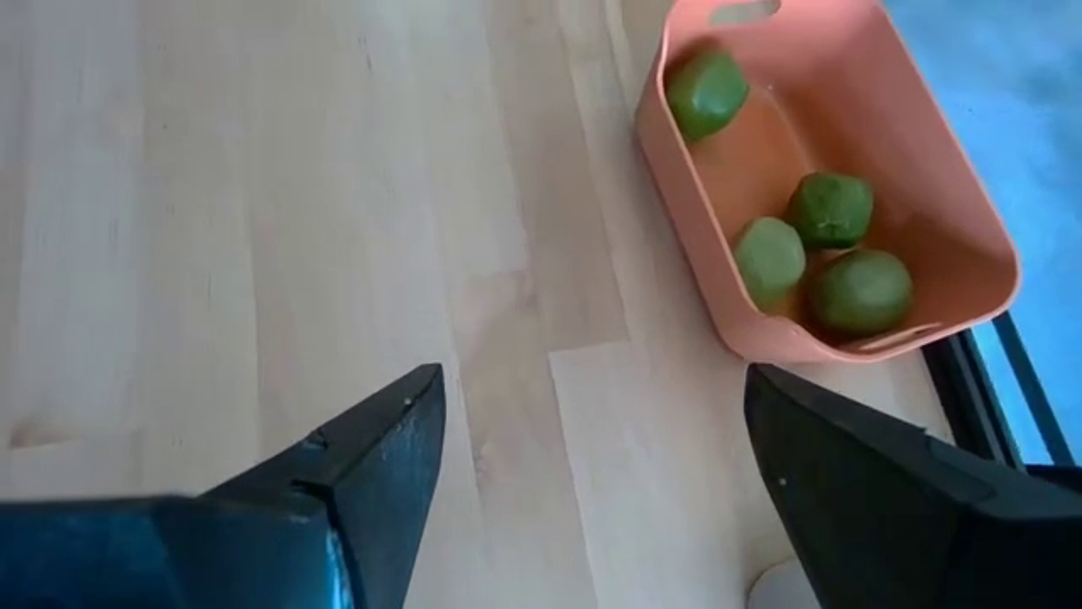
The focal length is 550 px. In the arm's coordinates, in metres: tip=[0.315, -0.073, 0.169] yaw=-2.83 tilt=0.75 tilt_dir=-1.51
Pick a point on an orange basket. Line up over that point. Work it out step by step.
Orange basket: pixel (915, 202)
Where the gripper would land: (485, 463)
Gap right in the image ≈ 0.231 m
Gap up in the image ≈ 0.141 m
Image right, in the arm's axes = (cos(yaw), sin(yaw)) = (cos(-2.83), sin(-2.83)) = (-0.952, -0.307)
Image up, in the arm's axes = (-sin(yaw), cos(yaw)) = (0.307, -0.952)
Move = gap right × image right + gap up × image up = 0.231 × (-0.952, -0.307) + 0.141 × (0.307, -0.952) = (-0.177, -0.205) m
New position = tip + move = (0.315, -0.073) + (-0.177, -0.205) = (0.138, -0.278) m
Length of the move = √((-0.177)² + (-0.205)²) = 0.271 m
Already lined up (within 0.02 m)? 0.271 ≥ 0.02, so no
